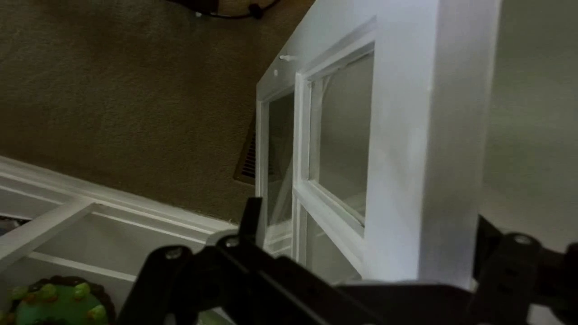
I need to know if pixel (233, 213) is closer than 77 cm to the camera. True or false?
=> false
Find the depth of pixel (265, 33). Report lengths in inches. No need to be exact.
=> Estimated at 41 in.
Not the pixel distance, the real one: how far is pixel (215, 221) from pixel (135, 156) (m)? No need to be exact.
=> About 0.32 m, straight-line.
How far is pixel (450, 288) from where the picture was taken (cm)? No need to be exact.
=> 9 cm from the camera.
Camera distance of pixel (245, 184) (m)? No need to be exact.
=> 1.10 m.
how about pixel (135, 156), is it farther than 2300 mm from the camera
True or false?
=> false
